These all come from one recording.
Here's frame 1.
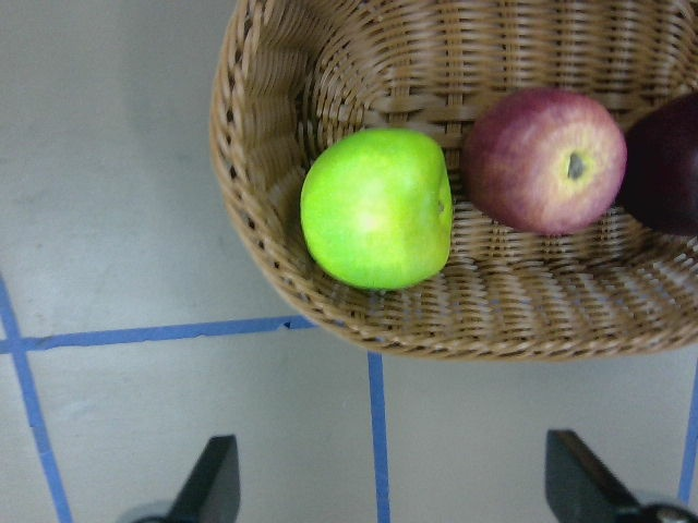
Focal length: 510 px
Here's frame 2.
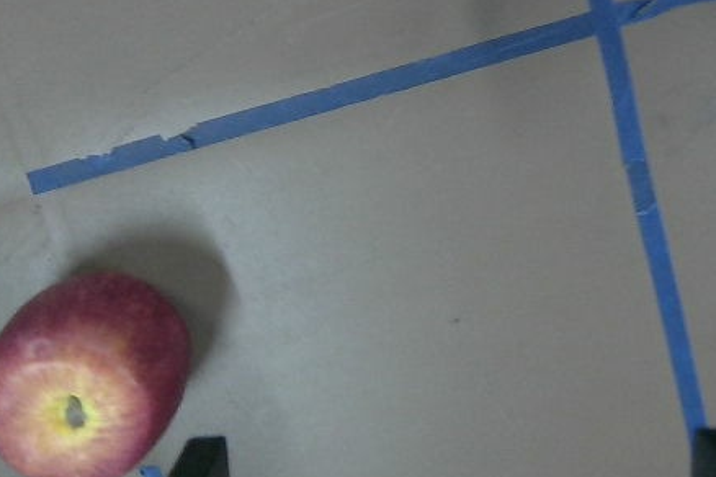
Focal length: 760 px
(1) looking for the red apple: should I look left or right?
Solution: Left
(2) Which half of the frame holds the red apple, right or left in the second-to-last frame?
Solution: Right
